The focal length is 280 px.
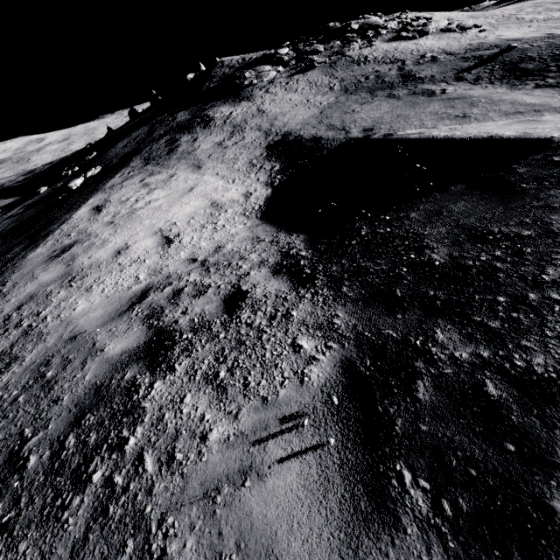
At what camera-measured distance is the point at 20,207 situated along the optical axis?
17.8 meters

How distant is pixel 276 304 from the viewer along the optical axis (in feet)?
11.9

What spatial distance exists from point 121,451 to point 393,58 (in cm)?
2318

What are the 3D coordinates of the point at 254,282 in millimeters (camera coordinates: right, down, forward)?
(-400, 34, 4336)

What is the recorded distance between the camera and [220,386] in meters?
2.60

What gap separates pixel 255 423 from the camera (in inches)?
85.6

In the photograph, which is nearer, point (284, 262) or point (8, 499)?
point (8, 499)

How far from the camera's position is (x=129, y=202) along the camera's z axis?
939cm

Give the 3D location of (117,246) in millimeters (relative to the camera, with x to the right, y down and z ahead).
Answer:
(-3920, -814, 6762)

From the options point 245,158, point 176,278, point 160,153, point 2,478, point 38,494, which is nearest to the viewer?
point 38,494

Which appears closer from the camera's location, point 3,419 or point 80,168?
point 3,419

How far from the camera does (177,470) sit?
2.02 meters

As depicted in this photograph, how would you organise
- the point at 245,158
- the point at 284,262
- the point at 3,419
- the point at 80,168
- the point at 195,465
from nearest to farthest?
the point at 195,465 < the point at 3,419 < the point at 284,262 < the point at 245,158 < the point at 80,168

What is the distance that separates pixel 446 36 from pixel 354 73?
8.38 metres

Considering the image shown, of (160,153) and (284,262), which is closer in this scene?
(284,262)

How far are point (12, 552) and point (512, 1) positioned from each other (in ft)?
269

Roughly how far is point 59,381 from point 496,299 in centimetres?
475

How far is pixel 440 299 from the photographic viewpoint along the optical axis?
2.72 m

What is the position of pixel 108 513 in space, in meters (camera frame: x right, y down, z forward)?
(-1.19, 1.62, 1.94)

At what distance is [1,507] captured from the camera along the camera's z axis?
2.26m

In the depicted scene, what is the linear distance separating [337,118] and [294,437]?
13.3 m

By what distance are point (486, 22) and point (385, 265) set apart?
3030cm

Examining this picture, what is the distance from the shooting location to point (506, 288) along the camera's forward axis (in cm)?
250
